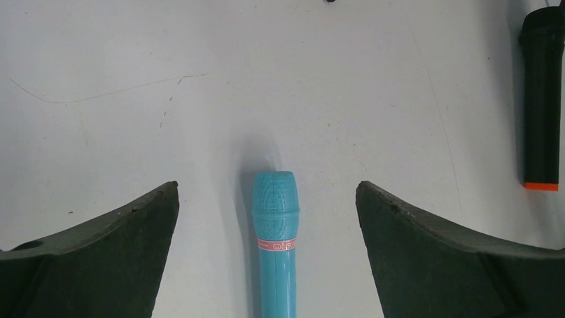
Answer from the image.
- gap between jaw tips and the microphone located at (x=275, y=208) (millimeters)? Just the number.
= 120
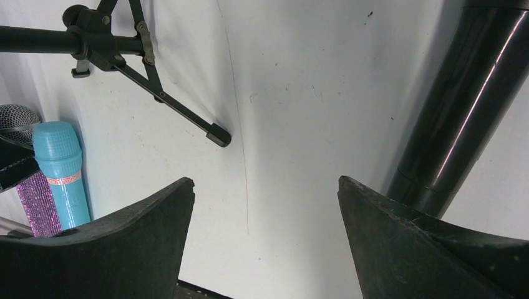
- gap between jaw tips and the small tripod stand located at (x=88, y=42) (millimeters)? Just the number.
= 156
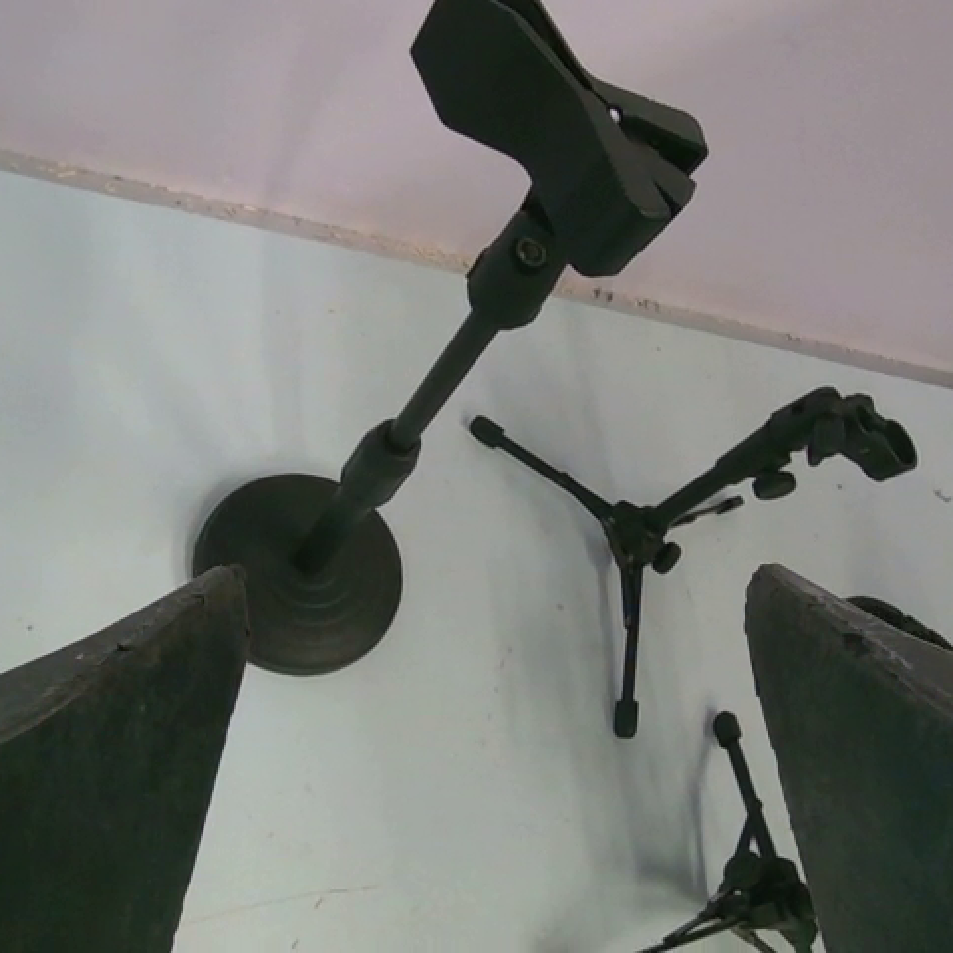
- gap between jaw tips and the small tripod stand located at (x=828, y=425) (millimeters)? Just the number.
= 315
